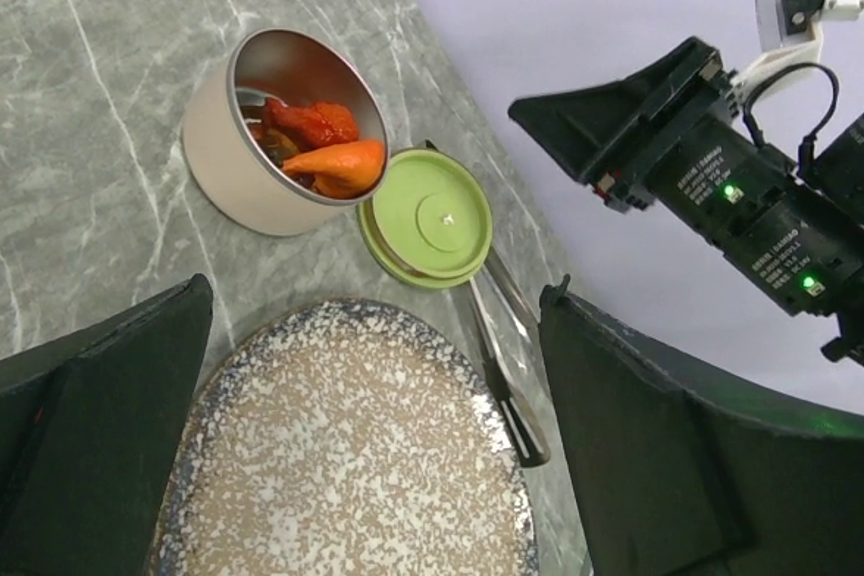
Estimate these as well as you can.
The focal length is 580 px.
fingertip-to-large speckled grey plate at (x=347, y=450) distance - 21.8 cm
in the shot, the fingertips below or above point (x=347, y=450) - above
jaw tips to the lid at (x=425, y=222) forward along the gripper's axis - 20.9 cm
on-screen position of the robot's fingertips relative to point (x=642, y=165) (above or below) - below
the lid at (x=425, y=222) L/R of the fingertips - right
